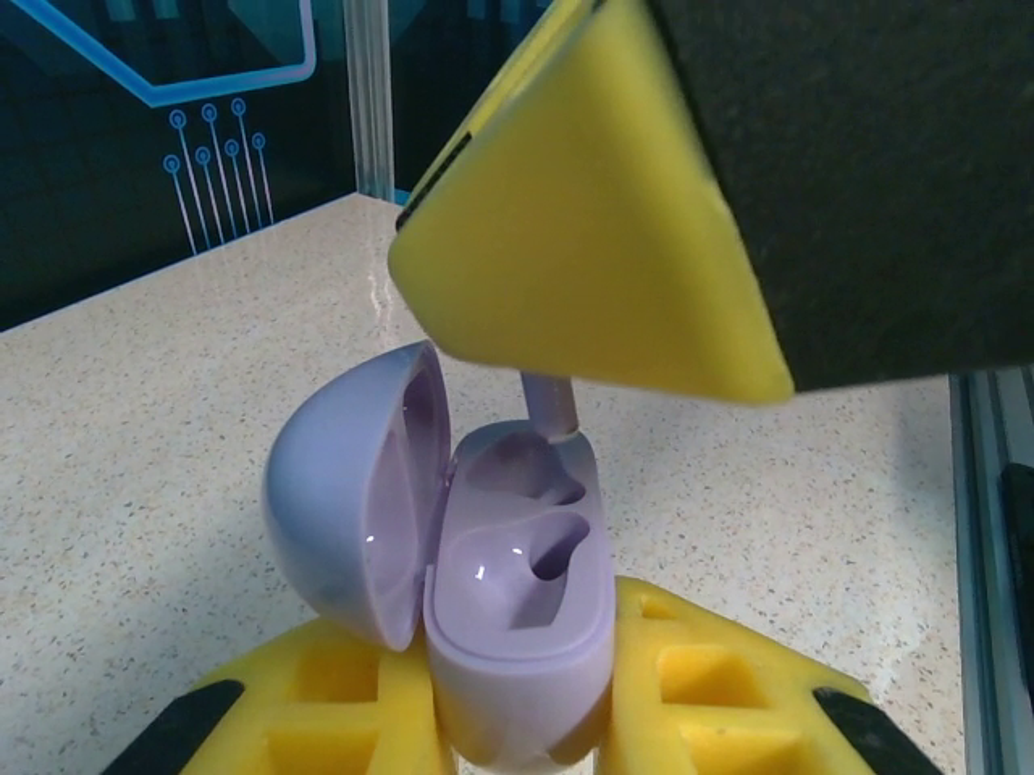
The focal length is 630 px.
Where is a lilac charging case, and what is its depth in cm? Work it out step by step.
Position in the image: (482, 540)
Edges: (317, 393), (608, 680)
Span in the image = √((608 − 317)² + (680 − 393)²) = 409 px
True span ≈ 4.3 cm
Distance from the camera = focal length × true span ÷ span in the image = 630 × 4.3 ÷ 409 = 6.6 cm
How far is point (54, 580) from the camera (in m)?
0.328
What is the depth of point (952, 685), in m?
0.313
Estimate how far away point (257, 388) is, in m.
0.475
